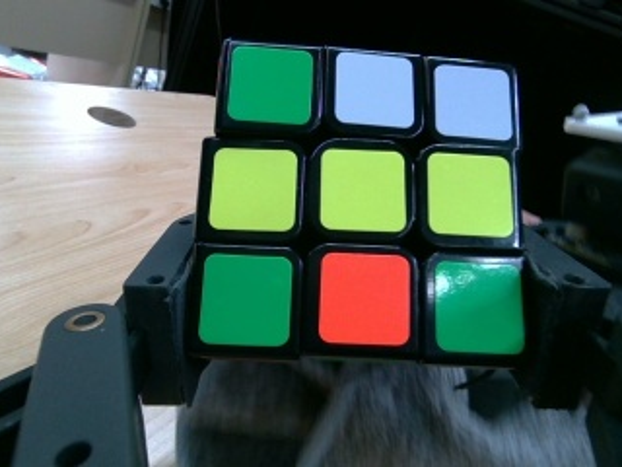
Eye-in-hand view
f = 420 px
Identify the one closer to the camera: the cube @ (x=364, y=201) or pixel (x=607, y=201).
The cube @ (x=364, y=201), by the look of it.

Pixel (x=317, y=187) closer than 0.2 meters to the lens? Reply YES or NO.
YES.

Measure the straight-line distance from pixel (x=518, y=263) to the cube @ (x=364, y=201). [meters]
Approximately 0.032 meters.

